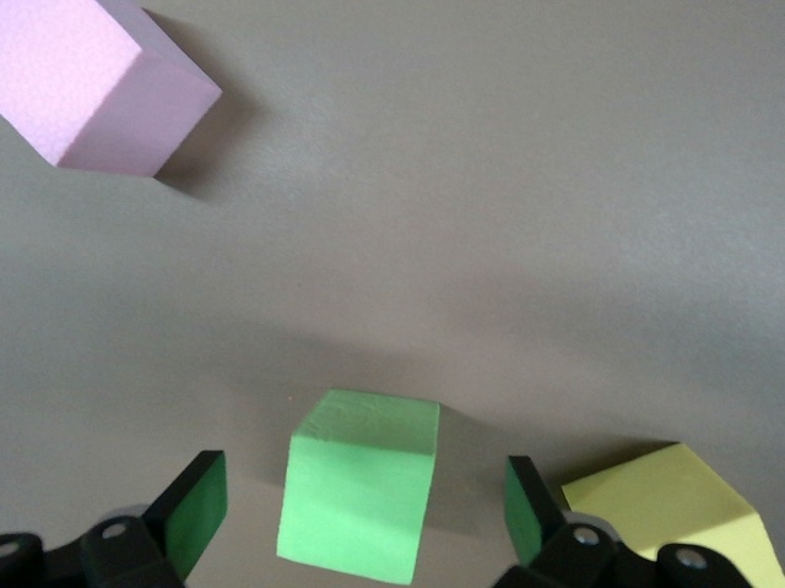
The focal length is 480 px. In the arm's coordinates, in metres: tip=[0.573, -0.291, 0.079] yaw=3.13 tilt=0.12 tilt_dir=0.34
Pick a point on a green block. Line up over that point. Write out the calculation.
Green block: pixel (363, 447)
Where the gripper would land: (380, 438)
Error right in the image: about -0.005 m
Error up in the image: about -0.001 m
Image right, in the arm's axes = (cos(yaw), sin(yaw)) = (cos(3.13), sin(3.13)) = (-1.000, 0.012)
Image up, in the arm's axes = (-sin(yaw), cos(yaw)) = (-0.012, -1.000)
Move = error right * image right + error up * image up = -0.005 * (-1.000, 0.012) + (-0.001) * (-0.012, -1.000) = (0.005, 0.001) m
Target = tip + move = (0.573, -0.291) + (0.005, 0.001) = (0.578, -0.290) m
Distance to move = sqrt(0.005^2 + 0.001^2) = 0.005 m
Lined up to begin with (within 0.02 m)? 0.005 < 0.02, so yes
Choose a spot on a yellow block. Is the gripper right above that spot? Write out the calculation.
Yellow block: pixel (664, 496)
Where the gripper would land: (380, 438)
Error right in the image: about 0.122 m
Error up in the image: about -0.033 m
Image right, in the arm's axes = (cos(yaw), sin(yaw)) = (cos(3.13), sin(3.13)) = (-1.000, 0.012)
Image up, in the arm's axes = (-sin(yaw), cos(yaw)) = (-0.012, -1.000)
Move = error right * image right + error up * image up = 0.122 * (-1.000, 0.012) + (-0.033) * (-0.012, -1.000) = (-0.122, 0.034) m
Target = tip + move = (0.573, -0.291) + (-0.122, 0.034) = (0.451, -0.257) m
Distance to move = sqrt((-0.122)^2 + 0.034^2) = 0.127 m
Lined up (within 0.02 m)? 0.127 >= 0.02, so no
